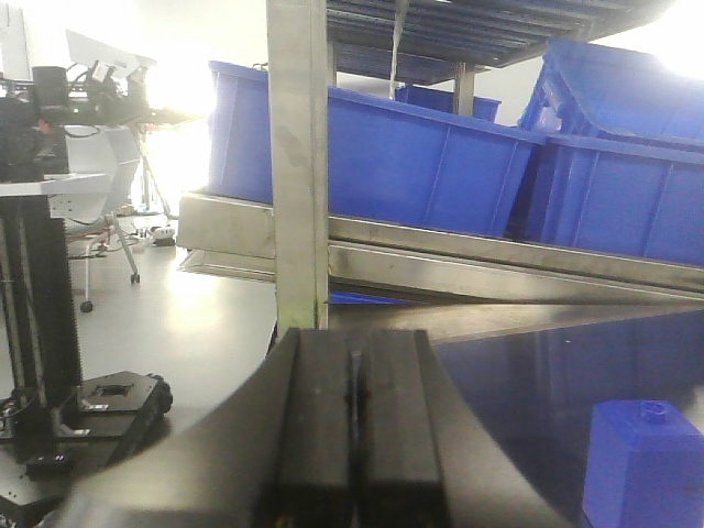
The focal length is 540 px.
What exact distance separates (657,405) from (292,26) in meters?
0.473

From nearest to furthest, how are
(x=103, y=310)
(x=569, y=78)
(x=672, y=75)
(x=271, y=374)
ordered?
(x=271, y=374) → (x=569, y=78) → (x=672, y=75) → (x=103, y=310)

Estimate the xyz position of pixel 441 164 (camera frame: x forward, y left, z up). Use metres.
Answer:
(0.748, -0.138, 0.105)

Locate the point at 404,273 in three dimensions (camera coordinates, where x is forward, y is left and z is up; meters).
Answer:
(0.657, -0.076, -0.039)

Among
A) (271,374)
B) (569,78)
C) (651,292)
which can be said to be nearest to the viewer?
(271,374)

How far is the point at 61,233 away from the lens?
1123mm

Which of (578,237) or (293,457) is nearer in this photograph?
(293,457)

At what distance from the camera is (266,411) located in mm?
83

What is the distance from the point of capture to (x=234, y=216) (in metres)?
0.666

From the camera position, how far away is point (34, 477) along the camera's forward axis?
128.9cm

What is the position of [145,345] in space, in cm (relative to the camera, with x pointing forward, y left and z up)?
(212.2, 75.6, -40.6)

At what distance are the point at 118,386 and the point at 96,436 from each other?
0.246m

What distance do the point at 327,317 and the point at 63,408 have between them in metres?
1.125

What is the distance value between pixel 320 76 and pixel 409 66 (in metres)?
1.267

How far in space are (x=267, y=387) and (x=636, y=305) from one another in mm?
711

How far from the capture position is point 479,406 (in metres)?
0.436

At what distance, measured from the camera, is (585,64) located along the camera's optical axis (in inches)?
37.26

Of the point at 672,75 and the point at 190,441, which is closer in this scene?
the point at 190,441

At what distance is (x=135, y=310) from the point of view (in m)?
2.481

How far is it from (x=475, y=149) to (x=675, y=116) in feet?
1.642

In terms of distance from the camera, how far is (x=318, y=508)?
72mm

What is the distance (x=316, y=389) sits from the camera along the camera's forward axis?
0.090m

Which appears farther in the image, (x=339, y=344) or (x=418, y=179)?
(x=418, y=179)
